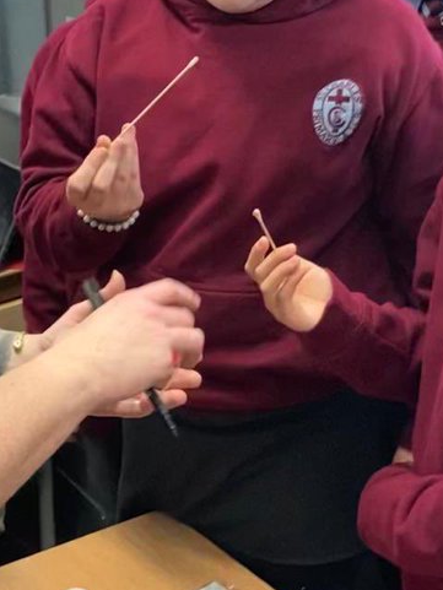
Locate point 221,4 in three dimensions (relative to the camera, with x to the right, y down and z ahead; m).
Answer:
(0.00, -0.36, 1.43)

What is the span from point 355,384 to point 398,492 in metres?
0.19

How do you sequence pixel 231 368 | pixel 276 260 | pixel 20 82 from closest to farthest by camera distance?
pixel 276 260 < pixel 231 368 < pixel 20 82

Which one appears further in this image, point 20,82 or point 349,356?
point 20,82

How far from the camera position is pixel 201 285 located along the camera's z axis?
58.0 inches

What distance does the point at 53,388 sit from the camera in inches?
31.2

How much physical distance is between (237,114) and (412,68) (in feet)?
0.82

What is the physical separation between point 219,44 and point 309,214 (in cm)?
25

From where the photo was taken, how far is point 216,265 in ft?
4.84

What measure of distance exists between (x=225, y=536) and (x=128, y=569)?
0.66 feet

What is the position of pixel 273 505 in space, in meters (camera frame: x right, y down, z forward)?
(0.07, 0.29, 1.54)

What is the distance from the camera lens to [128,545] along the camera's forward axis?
1.44m

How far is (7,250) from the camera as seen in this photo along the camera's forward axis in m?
2.37

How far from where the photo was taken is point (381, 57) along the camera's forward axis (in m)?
1.49

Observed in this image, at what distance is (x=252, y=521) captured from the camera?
1.54 meters

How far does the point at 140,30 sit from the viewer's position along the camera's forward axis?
4.93 ft

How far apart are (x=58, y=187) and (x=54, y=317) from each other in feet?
0.82

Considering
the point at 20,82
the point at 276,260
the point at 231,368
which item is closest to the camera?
the point at 276,260

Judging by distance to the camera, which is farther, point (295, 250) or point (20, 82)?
point (20, 82)

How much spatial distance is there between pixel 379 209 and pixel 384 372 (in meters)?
0.29

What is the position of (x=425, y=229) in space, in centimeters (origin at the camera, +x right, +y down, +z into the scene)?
(24, -8, 137)

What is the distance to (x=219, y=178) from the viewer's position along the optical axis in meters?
1.45
